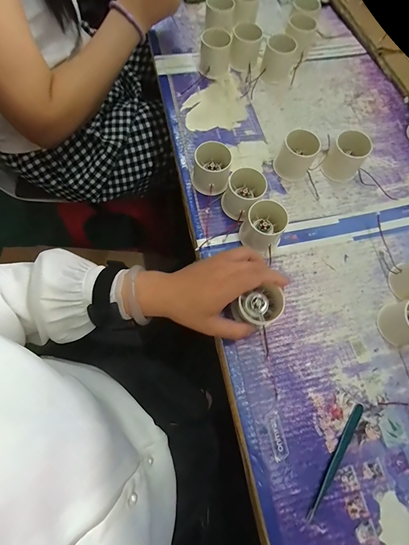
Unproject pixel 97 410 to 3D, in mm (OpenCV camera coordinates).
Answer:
(-88, 113, 230)

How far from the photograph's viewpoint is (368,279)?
0.38 meters

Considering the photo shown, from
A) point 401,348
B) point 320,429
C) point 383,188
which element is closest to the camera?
point 320,429

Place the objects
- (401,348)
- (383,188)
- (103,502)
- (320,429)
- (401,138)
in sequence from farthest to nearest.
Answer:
(401,138) → (383,188) → (401,348) → (320,429) → (103,502)

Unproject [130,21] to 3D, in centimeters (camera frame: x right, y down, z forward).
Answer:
(-11.3, -38.4, 43.0)

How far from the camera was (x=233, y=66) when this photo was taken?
505 millimetres

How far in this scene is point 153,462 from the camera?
313mm

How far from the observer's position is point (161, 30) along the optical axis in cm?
53.0

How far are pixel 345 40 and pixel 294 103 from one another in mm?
212

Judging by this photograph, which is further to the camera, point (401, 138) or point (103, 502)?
point (401, 138)

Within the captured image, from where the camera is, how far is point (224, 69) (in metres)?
0.50

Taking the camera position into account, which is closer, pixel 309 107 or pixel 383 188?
pixel 383 188

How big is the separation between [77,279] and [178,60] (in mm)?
455

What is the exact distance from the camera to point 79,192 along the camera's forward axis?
60.2 centimetres

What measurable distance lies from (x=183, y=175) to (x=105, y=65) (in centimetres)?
20.9

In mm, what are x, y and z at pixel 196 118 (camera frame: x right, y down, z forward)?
(-13, -254, 464)

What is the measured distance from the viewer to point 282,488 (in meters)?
0.29

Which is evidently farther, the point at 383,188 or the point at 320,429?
the point at 383,188

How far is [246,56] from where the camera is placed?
19.45 inches

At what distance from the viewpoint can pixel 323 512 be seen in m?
0.29

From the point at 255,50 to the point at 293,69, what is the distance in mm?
79

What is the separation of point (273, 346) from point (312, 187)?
0.25m

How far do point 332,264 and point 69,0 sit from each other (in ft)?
1.85
